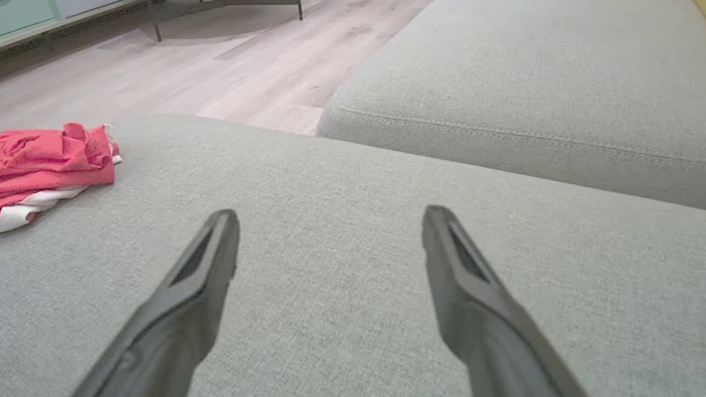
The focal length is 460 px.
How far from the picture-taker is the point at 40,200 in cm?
39.3

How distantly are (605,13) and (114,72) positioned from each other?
1.795m

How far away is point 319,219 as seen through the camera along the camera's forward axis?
362 millimetres

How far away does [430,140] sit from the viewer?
593 mm

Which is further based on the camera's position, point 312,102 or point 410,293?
point 312,102

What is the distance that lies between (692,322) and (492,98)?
386 millimetres

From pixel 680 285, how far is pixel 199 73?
177.0 centimetres

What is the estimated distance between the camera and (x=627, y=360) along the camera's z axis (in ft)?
0.814

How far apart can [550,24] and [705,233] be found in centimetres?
53.9

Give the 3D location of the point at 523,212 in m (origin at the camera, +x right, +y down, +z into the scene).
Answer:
(0.131, 0.011, 0.363)

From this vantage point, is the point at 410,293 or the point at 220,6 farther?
the point at 220,6

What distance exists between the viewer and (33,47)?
2.257 m

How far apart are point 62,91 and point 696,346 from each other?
2.032 metres

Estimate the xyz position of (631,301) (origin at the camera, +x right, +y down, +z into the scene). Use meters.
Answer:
(0.164, 0.061, 0.280)

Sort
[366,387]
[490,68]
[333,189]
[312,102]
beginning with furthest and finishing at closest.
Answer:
1. [312,102]
2. [490,68]
3. [333,189]
4. [366,387]

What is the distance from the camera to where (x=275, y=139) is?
51.4 centimetres

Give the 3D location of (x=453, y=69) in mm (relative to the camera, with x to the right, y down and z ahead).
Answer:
(142, -185, 661)

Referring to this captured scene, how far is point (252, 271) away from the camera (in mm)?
317

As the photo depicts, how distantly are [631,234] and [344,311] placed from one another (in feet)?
0.709

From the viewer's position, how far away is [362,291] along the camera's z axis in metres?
0.296

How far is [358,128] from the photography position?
2.075 ft

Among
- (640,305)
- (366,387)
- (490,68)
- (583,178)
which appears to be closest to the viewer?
(366,387)

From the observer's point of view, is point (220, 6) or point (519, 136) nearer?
point (519, 136)
